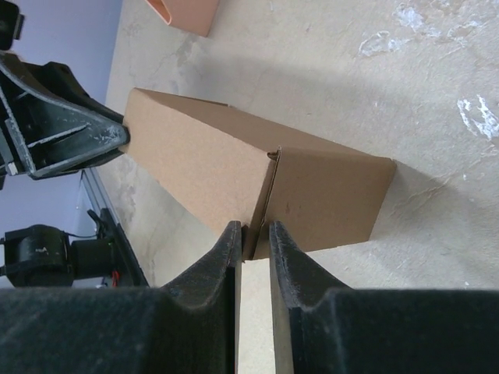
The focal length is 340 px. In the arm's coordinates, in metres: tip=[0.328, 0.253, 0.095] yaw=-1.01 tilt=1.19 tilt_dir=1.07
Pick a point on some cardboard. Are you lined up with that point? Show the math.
Cardboard: at (250, 171)
Spot straight below the gripper: (318, 224)
Gap right in the picture: about 0.004 m
Gap up in the picture: about 0.023 m
Picture right, in the arm's axes = (cos(yaw), sin(yaw)) = (cos(-1.01), sin(-1.01)) = (0.532, -0.847)
Picture up, in the arm's axes = (-sin(yaw), cos(yaw)) = (0.847, 0.532)
Move = gap right * picture right + gap up * picture up = 0.004 * (0.532, -0.847) + 0.023 * (0.847, 0.532) = (0.022, 0.009) m
New position = tip + move = (0.328, 0.253) + (0.022, 0.009) = (0.350, 0.262) m
Distance to move = sqrt(0.022^2 + 0.009^2) = 0.024 m
Lined up (within 0.02 m)? 0.024 >= 0.02, so no
